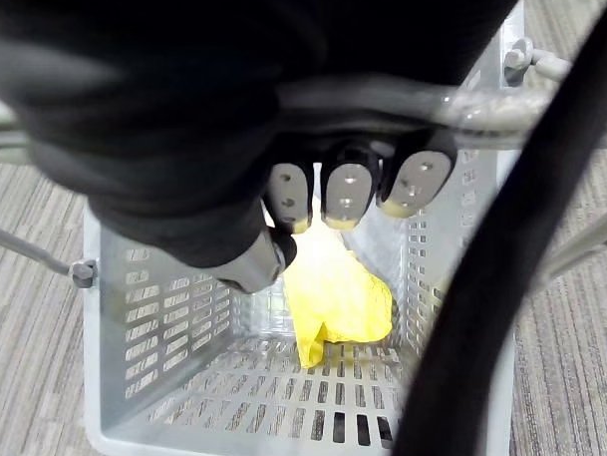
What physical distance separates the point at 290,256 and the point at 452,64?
8.1cm

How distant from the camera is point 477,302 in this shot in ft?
0.204

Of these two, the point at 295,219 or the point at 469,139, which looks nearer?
the point at 469,139

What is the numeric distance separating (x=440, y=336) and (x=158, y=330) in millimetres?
264

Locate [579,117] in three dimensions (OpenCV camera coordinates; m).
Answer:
(0.052, -0.021, 0.060)

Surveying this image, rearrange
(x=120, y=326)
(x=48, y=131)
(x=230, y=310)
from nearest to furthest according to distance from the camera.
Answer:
(x=48, y=131) → (x=120, y=326) → (x=230, y=310)

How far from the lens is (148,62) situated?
0.044 meters

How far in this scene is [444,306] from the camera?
67 mm

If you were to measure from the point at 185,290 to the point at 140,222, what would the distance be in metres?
0.259

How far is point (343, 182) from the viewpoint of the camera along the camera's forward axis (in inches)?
3.48

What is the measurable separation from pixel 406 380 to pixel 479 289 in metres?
0.261

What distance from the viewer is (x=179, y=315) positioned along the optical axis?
292 millimetres

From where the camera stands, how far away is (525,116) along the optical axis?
0.233 ft

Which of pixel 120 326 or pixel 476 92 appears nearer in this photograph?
pixel 476 92

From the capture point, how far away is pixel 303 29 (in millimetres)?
54

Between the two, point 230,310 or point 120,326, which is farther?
point 230,310

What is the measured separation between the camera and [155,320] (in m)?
0.260

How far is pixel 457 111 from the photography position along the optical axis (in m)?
0.073

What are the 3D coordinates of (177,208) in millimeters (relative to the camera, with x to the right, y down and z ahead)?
(-26, -4, 61)

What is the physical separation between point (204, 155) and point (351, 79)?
0.123 ft

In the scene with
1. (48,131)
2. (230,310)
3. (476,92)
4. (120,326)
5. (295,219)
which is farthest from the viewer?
(230,310)

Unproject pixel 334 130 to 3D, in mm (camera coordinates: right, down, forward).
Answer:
(8, -25, 79)

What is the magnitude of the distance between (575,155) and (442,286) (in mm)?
156
